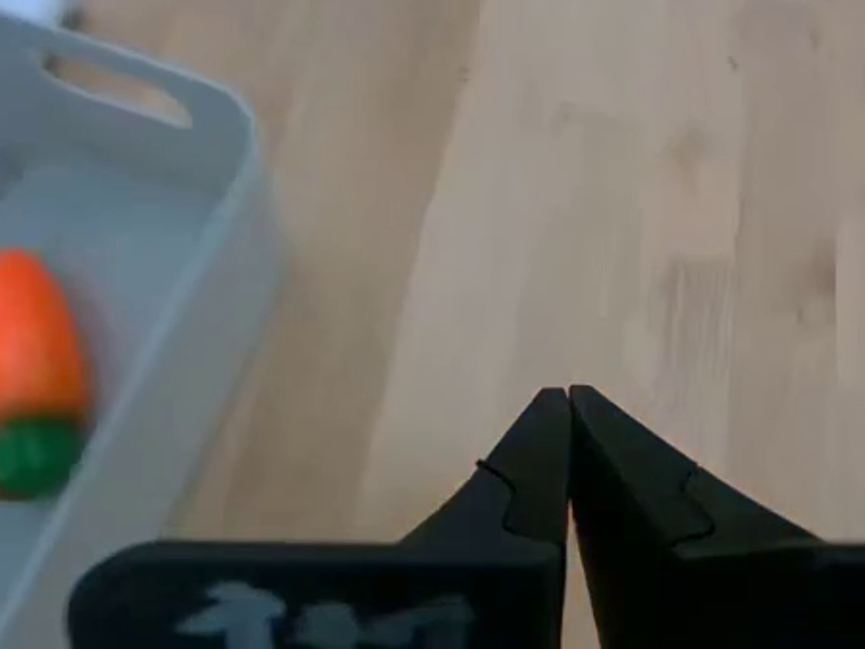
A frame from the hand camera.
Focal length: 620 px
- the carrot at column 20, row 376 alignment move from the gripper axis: 16.9cm to the left, 3.7cm down
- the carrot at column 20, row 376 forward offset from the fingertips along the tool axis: 8.3cm
